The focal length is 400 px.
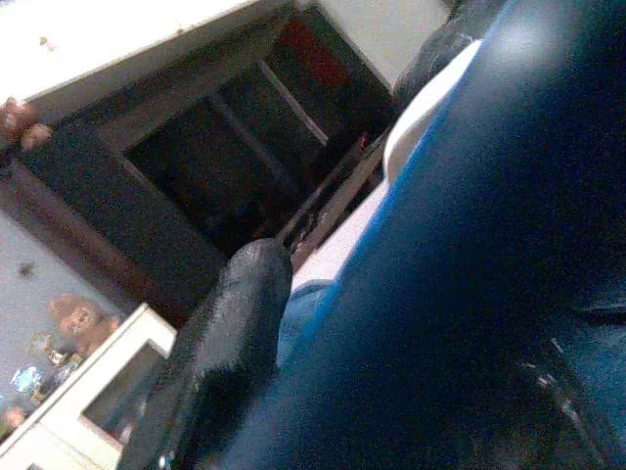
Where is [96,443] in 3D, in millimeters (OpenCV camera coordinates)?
(-574, 539, 1031)

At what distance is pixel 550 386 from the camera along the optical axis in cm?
6.1

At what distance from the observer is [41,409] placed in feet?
3.28

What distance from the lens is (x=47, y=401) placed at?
1.01 m

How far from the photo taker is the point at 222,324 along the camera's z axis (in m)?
0.06

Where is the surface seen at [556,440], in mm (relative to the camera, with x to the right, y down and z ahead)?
(35, 30, 58)

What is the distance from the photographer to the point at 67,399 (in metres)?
1.03

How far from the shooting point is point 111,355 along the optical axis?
110.5cm

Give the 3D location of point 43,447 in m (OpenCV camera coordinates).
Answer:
(-0.672, 0.521, 0.977)

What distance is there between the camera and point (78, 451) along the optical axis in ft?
3.31

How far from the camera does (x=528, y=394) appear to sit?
61 millimetres

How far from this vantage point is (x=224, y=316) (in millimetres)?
63
